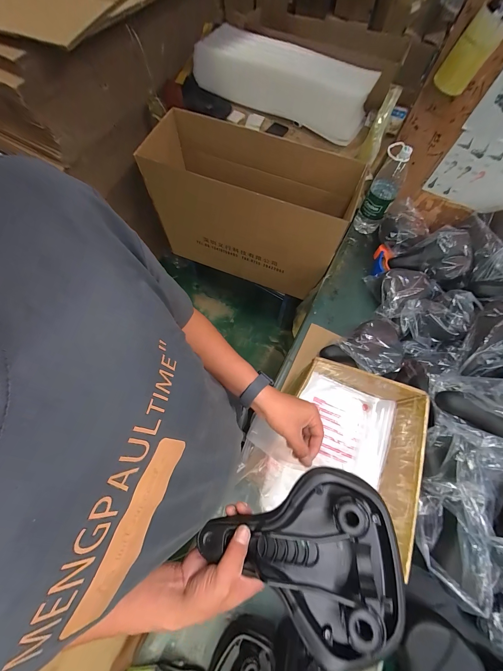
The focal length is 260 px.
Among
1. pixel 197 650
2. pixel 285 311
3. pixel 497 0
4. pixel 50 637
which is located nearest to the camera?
pixel 50 637

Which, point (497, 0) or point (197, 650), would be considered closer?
point (497, 0)

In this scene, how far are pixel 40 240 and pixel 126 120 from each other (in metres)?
1.368

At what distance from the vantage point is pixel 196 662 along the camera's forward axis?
2.038 ft

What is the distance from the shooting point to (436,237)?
83.4cm

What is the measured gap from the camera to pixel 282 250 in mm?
1083

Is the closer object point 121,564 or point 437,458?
point 121,564

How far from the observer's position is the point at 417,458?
604 millimetres

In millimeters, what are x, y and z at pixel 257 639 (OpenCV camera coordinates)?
(13, 699, 597)

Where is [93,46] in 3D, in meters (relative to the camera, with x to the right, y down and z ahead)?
(-0.574, -1.049, 0.941)

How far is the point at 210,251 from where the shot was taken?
4.128 feet

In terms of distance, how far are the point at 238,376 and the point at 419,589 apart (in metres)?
0.780

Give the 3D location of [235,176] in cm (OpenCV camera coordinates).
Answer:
(-7.5, -75.5, 123.3)

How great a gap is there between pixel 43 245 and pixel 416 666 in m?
1.018

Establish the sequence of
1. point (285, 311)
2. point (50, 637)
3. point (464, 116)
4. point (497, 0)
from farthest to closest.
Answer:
point (285, 311) > point (464, 116) > point (497, 0) > point (50, 637)

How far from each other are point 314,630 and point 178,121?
1529 millimetres

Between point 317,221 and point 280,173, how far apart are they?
0.394 m

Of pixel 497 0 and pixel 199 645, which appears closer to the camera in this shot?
pixel 497 0

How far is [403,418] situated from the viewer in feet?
2.310

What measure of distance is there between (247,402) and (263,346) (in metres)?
1.237

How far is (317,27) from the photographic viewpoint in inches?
49.46

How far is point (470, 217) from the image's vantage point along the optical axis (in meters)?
0.911

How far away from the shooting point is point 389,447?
2.377 ft
